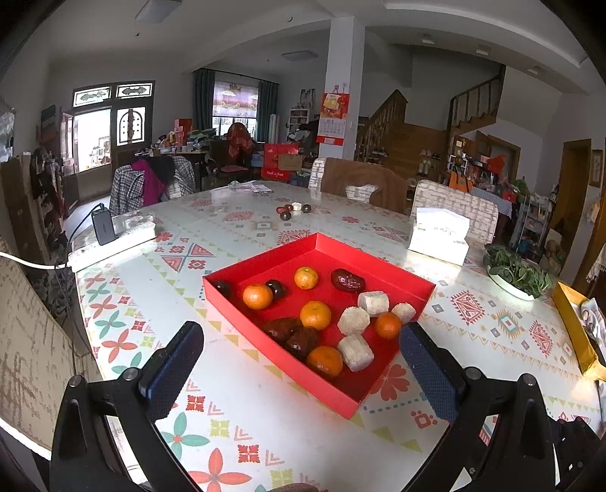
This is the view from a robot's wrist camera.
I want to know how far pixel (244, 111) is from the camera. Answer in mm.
Somewhere near 5264mm.
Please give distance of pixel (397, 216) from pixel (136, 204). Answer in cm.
That's roughly 109.2cm.
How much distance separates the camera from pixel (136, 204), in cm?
It's 86.0cm away.
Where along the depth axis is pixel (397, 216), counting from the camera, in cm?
Its depth is about 70.5cm.
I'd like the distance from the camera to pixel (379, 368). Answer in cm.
About 21.2cm from the camera.
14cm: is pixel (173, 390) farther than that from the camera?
no
